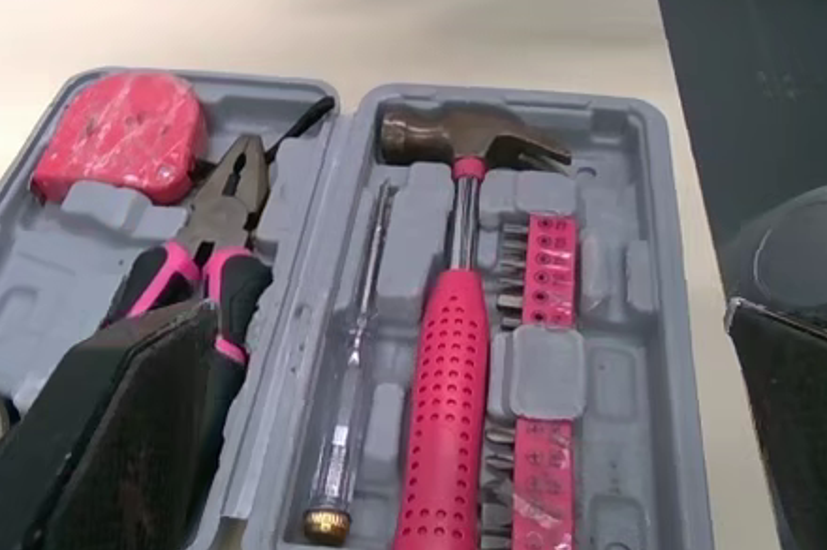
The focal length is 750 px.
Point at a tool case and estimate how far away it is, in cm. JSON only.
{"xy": [19, 273], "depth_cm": 26.3}
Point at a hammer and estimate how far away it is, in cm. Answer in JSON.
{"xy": [474, 137], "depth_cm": 28.0}
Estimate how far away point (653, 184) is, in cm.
26.0
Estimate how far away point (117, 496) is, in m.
0.067
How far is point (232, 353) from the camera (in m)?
0.228
